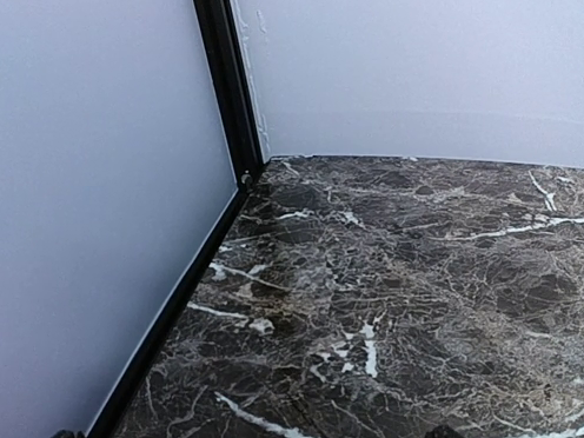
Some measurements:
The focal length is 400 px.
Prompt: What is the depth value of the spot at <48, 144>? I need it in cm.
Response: 20.9 cm.

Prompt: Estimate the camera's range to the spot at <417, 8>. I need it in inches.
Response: 14.1 in.

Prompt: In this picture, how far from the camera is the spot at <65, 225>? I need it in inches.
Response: 8.8 in.

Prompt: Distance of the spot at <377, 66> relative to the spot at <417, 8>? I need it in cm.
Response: 7.7 cm.

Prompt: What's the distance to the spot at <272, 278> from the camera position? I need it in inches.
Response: 11.5 in.

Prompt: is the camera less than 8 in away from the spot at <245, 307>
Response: No.

